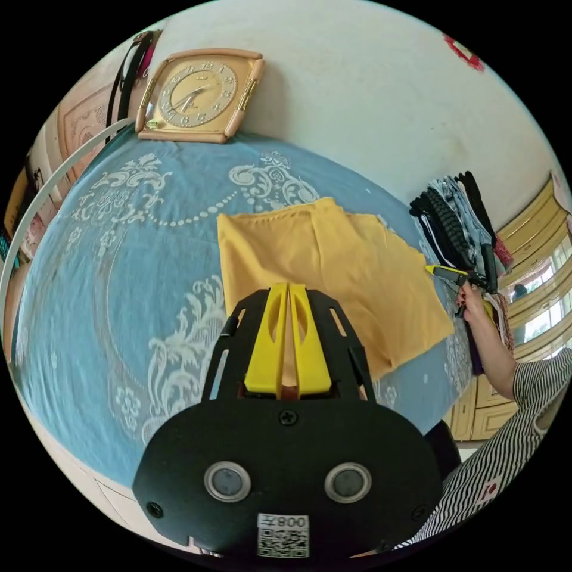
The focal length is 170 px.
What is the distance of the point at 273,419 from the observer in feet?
0.152

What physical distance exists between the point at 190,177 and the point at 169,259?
0.302 m

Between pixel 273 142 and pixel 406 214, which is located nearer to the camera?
pixel 273 142

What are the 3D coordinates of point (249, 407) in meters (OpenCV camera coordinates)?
(-0.013, 0.041, 0.050)

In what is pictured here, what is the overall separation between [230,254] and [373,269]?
1.349ft

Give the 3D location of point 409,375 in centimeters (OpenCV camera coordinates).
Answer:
(37.3, 25.8, 39.4)

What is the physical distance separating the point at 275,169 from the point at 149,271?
54.5cm

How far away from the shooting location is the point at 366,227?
54.3 cm

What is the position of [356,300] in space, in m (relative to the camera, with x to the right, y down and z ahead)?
(0.175, 0.023, 0.407)

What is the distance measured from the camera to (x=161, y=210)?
319 millimetres

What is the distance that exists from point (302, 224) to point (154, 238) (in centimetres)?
36.7

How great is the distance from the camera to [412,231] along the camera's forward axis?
2.631 feet

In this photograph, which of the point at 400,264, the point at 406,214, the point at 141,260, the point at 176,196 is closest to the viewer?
the point at 141,260

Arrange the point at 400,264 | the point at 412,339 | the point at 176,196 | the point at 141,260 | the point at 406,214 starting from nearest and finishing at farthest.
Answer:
the point at 141,260
the point at 176,196
the point at 412,339
the point at 400,264
the point at 406,214

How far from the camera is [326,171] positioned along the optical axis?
2.133ft

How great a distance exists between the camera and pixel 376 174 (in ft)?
2.614

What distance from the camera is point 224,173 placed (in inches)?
17.27

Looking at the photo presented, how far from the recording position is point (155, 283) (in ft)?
0.865

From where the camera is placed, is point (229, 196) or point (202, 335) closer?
point (202, 335)

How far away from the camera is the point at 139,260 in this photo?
264 mm

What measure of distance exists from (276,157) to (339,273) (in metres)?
0.565

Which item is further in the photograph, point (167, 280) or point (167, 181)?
point (167, 181)

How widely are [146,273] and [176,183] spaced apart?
0.986ft
